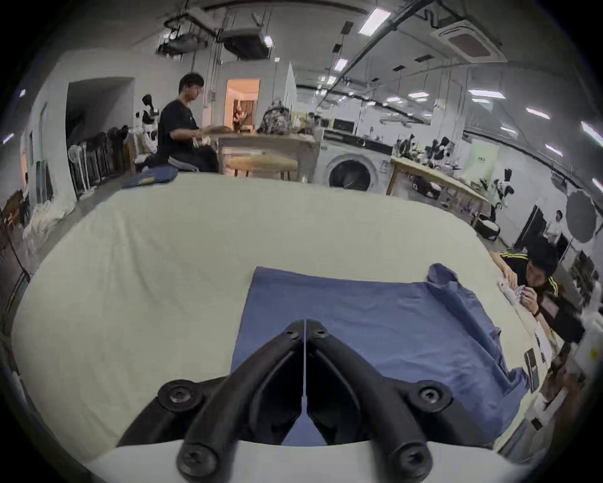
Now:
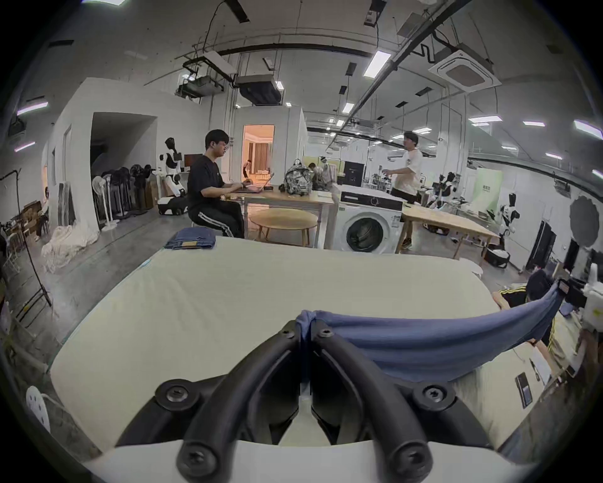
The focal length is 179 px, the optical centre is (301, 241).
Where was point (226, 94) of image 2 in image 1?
[209, 49]
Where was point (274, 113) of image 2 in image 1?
[260, 66]
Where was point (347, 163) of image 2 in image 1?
[336, 120]
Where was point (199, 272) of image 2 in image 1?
[149, 205]
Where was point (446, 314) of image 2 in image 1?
[447, 262]
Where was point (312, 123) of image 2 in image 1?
[302, 80]
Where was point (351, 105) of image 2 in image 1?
[344, 62]
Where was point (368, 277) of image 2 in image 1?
[351, 211]
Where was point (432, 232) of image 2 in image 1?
[422, 194]
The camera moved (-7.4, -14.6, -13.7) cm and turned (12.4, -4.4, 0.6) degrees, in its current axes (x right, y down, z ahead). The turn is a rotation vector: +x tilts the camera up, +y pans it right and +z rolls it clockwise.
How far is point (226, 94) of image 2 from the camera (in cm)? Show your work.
Same point in image 1: (209, 49)
Lens distortion: too large to triangulate
Estimated depth ≈ 418.0 cm
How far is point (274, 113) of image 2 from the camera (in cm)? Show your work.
Same point in image 1: (260, 66)
Lens distortion: too large to triangulate
Estimated depth ≈ 509.5 cm
